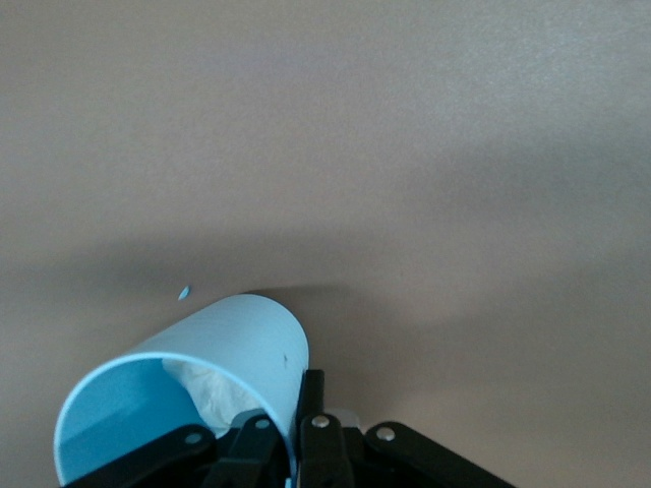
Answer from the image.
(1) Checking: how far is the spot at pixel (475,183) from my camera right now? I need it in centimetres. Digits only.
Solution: 17.7
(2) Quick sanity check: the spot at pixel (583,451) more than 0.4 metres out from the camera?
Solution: Nope
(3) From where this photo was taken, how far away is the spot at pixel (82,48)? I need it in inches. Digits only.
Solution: 7.3
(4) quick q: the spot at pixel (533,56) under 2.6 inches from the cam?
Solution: Nope
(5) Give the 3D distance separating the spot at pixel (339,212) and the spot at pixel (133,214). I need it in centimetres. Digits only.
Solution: 10.4
